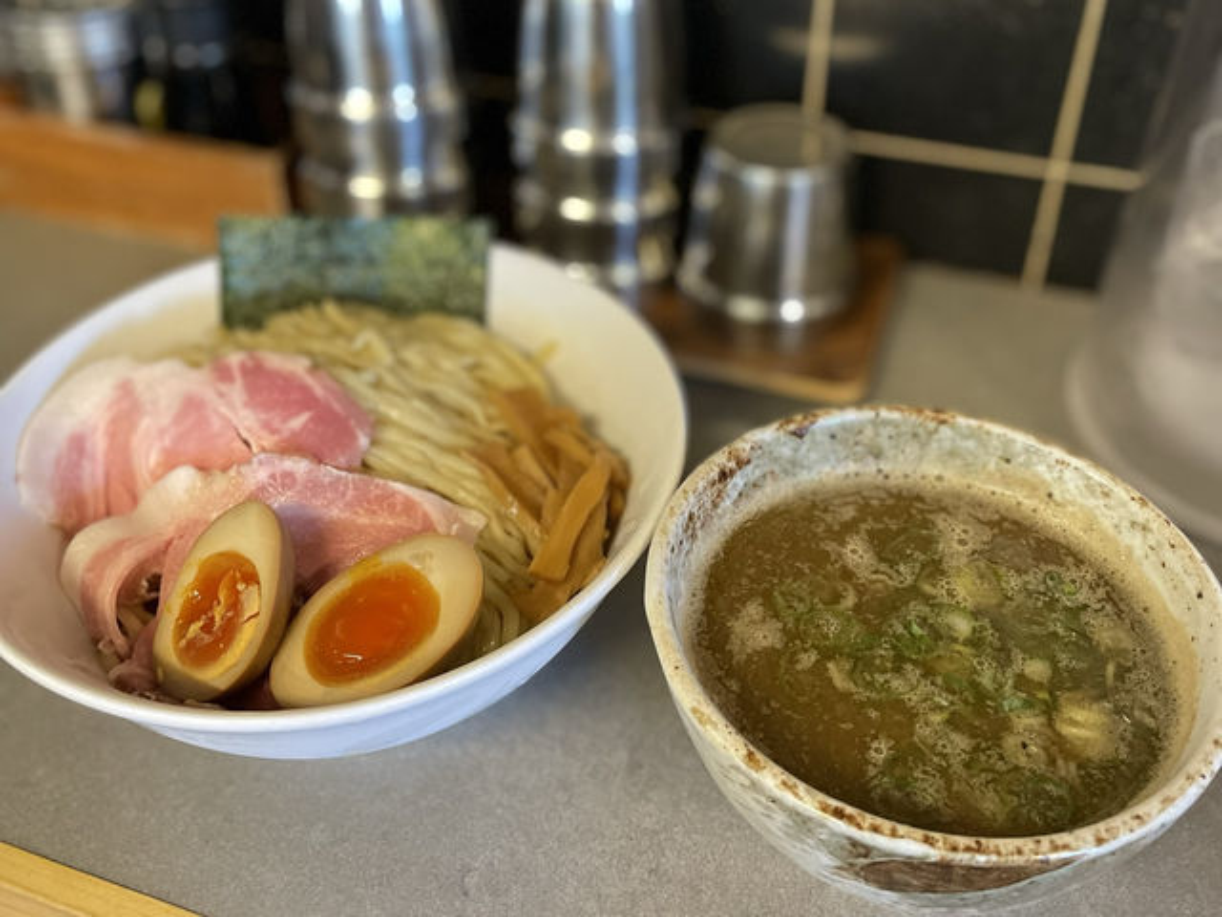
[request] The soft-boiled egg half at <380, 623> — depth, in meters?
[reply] 0.466 meters
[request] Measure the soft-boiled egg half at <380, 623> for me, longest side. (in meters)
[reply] 0.063 meters
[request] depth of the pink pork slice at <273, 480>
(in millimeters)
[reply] 497 millimeters
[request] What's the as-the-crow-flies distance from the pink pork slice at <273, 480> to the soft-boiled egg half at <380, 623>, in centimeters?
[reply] 5.8 centimeters
